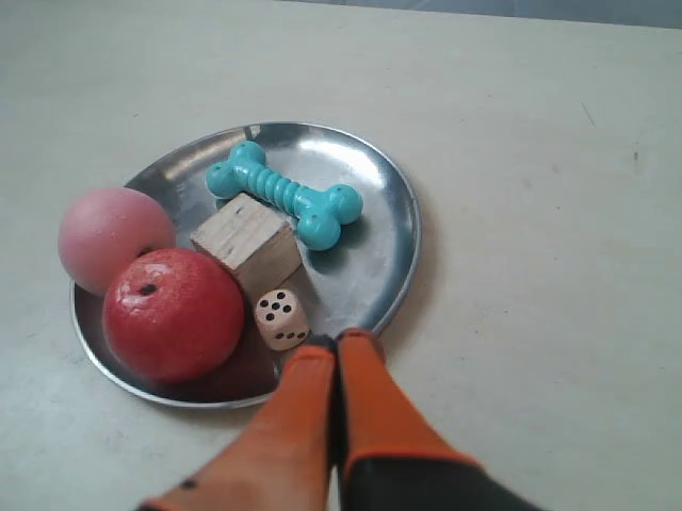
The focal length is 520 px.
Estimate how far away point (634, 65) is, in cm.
46.3
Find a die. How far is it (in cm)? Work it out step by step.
Position in the image: (280, 317)
Edge pixels: (271, 291), (290, 348)
Size in the image = √((290 − 271)² + (348 − 291)²) = 60 px
Actual size ≈ 3.9 cm
Depth = focal length × actual size / size in the image = 520 × 3.9 / 60 = 33.8 cm
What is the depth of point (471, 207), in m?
0.394
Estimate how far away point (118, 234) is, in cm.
34.9
